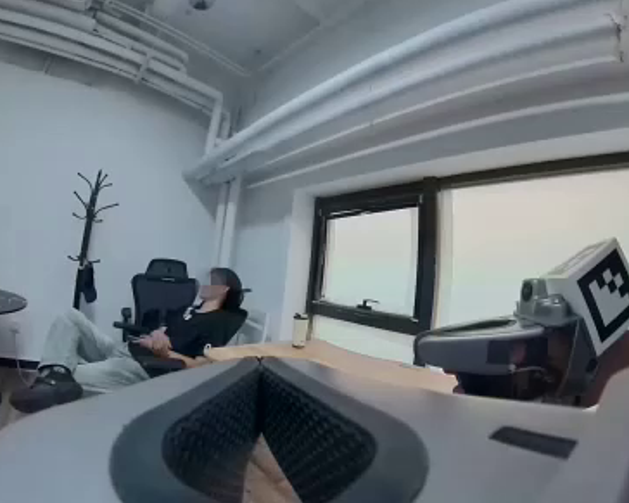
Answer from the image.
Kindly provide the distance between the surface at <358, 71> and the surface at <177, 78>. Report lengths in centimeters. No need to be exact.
179 cm
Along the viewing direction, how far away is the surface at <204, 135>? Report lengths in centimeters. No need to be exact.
251 cm
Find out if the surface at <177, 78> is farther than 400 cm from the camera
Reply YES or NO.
NO
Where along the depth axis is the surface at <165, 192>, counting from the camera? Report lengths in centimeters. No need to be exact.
218 cm
